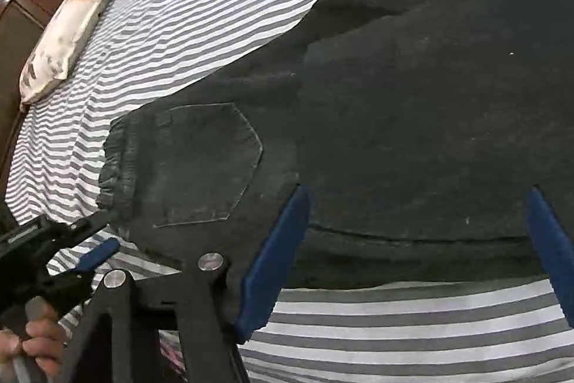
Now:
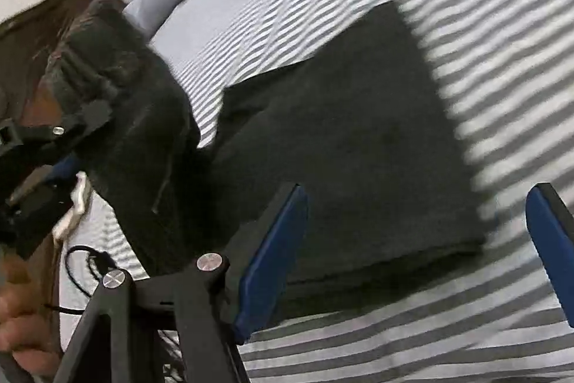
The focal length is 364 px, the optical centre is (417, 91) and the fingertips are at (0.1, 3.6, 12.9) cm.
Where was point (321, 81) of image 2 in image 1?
[489, 6]
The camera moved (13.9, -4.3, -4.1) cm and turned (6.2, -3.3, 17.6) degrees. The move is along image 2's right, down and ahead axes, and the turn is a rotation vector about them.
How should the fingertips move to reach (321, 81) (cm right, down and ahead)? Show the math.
Match in image 1: (489, 6)
Lens distortion: small
With the camera's turn undone = (489, 6) rotated by (-6.2, 3.3, -17.6) degrees = (486, 25)
Disparity in x = 486 - 321 = 165 px
Pixels from centre = 486 - 417 = 69 px
Depth = (focal length * move right - pixels from centre * move ahead) / disparity = (364 * 13.9 - 69 * (-4.1)) / 165 = (5059.6 - (-282.9)) / 165 = 5342.5 / 165 = 32.4 cm
Right of the camera: about -8.8 cm
Down from the camera: about -0.9 cm
Offset = (right, down, depth) - fingertips = (-8.8, -0.9, 32.4) - (0.1, 3.6, 12.9) = (-8.9, -4.5, 19.5) cm
Between the fingers? no
